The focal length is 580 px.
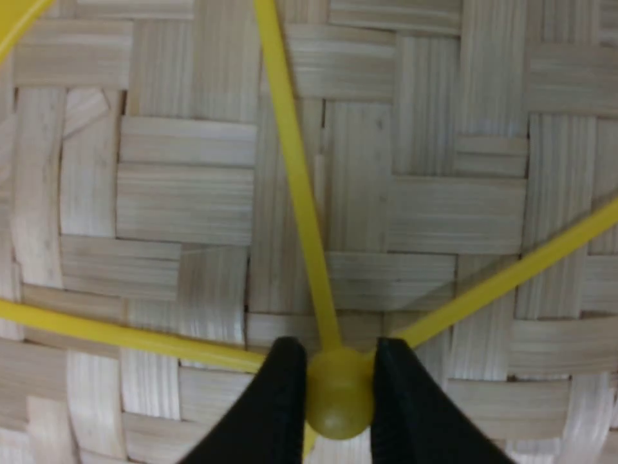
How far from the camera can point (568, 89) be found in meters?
0.128

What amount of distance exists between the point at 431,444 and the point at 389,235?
2.31 inches

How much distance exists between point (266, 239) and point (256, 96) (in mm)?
32

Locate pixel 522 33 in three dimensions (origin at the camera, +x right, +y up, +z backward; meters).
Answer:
(0.046, 0.043, -0.126)

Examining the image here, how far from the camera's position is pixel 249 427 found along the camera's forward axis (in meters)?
0.082

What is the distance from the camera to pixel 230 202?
0.432ft

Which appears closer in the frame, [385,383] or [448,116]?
[385,383]

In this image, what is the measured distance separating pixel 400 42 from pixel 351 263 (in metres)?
0.050

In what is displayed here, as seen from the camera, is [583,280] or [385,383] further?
[583,280]

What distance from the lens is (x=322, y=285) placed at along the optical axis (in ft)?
0.410

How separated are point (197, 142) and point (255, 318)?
0.042 metres

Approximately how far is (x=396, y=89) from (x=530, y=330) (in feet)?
0.205

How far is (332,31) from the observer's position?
5.04 inches

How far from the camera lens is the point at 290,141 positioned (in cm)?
12.8

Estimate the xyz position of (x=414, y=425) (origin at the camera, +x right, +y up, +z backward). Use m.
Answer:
(0.015, -0.028, -0.082)

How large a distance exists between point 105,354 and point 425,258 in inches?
2.99

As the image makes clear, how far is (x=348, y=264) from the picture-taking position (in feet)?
0.423

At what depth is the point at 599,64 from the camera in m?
0.128

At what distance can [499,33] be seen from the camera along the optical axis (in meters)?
0.126

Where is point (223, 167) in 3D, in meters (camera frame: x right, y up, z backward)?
(-0.019, 0.014, -0.132)
